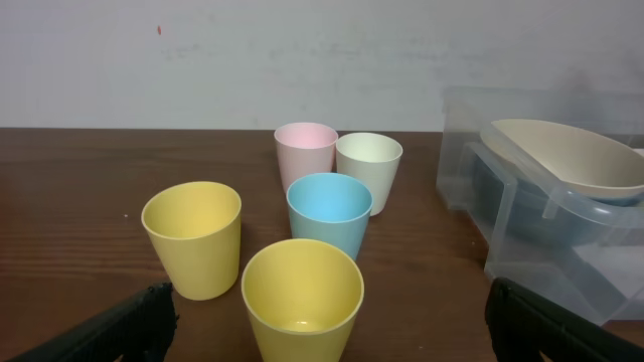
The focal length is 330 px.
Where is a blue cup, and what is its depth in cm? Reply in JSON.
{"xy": [329, 199], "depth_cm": 32.2}
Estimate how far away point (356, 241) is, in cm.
29.3
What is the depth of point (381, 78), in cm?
55.9
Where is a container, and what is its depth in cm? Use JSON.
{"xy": [565, 239], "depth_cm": 23.7}
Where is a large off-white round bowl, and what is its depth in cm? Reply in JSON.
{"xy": [594, 162], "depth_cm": 39.5}
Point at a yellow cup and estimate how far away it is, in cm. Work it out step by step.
Position in the image: (191, 219)
Opposite edges: (191, 182), (191, 299)
Apparent span = 299 − 182 = 117 px
Physical span ≈ 10.0 cm
Distance = focal length × physical span ÷ apparent span = 330 × 10.0 ÷ 117 = 28.2 cm
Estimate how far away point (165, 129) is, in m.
0.587
